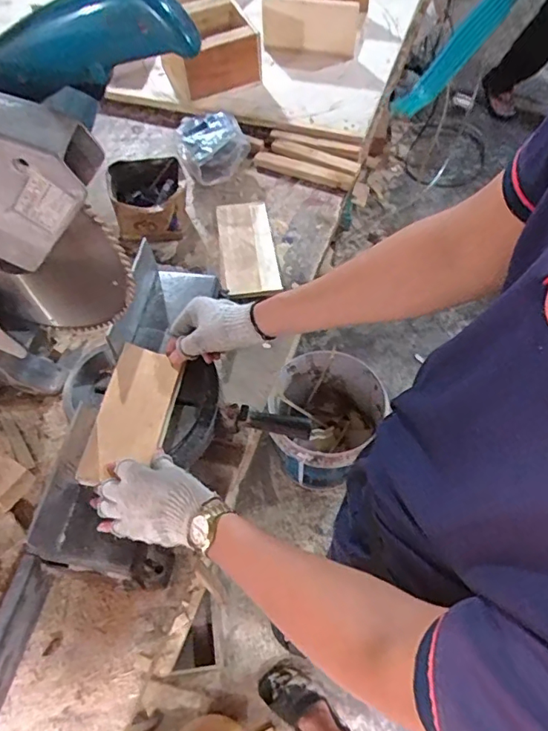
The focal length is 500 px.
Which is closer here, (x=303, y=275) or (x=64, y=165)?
(x=64, y=165)

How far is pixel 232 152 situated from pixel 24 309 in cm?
53.5

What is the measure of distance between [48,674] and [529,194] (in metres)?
0.69

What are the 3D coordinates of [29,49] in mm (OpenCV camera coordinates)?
(-179, -229, 376)

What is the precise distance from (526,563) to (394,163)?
1.84m

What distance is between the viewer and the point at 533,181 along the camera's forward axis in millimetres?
382

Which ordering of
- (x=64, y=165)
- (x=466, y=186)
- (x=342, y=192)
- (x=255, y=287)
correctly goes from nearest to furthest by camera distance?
(x=64, y=165) → (x=255, y=287) → (x=342, y=192) → (x=466, y=186)

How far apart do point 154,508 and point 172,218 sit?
20.19 inches

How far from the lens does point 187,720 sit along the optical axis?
1.11m

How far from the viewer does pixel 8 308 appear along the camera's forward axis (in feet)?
1.85

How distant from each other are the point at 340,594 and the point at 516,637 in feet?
0.51

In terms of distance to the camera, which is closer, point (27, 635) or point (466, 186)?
point (27, 635)

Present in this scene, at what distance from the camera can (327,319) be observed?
22.64 inches

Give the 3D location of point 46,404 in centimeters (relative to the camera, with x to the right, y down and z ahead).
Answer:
(-31.5, 5.5, 67.9)

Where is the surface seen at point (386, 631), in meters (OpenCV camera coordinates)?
(0.076, 0.181, 0.332)

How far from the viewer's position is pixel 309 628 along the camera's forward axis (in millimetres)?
356

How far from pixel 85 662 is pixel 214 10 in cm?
111.1

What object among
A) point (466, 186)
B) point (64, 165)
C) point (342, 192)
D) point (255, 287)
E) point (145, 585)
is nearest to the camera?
point (64, 165)

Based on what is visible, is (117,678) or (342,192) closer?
(117,678)

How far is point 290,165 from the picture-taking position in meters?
0.96

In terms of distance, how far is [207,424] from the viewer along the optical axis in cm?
66.0

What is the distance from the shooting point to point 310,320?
0.59 meters

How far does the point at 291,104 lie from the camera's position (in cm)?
100.4
